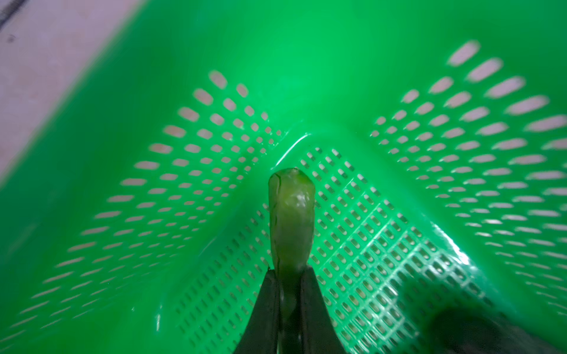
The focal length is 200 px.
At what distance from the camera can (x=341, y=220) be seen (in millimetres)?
136

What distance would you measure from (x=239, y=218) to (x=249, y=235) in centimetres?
1.4

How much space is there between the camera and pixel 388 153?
12.2cm

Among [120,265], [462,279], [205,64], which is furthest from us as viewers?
[462,279]

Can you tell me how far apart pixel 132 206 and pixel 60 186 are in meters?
0.023

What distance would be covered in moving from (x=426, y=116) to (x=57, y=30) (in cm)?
27.5

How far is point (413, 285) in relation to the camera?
13.0 centimetres

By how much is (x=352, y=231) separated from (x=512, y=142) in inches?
3.52

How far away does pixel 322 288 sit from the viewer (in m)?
0.136

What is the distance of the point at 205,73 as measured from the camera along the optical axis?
0.062m

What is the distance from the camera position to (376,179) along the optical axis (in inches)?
5.25

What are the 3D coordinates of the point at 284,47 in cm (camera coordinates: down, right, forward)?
(-3.9, -0.1, 6.8)

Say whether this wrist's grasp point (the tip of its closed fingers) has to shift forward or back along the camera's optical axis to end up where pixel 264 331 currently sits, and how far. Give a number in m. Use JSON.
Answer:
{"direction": "back", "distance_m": 0.034}

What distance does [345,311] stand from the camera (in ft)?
0.441

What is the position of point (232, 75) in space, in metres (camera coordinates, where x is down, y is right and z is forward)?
(-0.030, -0.019, 0.069)

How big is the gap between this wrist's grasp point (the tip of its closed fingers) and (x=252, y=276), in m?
0.056

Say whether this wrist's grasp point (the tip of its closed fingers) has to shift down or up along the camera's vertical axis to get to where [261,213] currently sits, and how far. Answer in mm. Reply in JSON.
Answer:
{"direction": "up", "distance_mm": 21}

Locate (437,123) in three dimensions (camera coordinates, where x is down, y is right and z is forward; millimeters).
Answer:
(-18, 63, 83)

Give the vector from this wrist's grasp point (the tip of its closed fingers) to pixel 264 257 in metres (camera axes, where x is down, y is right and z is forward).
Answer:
(0.008, -0.015, 0.046)

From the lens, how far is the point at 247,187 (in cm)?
13.6

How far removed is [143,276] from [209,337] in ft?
0.217

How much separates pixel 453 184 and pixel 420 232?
0.043 meters

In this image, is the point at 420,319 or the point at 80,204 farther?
the point at 420,319

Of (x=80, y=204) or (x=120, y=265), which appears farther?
(x=120, y=265)

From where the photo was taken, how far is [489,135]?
0.232ft

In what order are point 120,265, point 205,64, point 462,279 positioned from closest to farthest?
1. point 205,64
2. point 120,265
3. point 462,279

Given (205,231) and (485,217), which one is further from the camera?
(205,231)
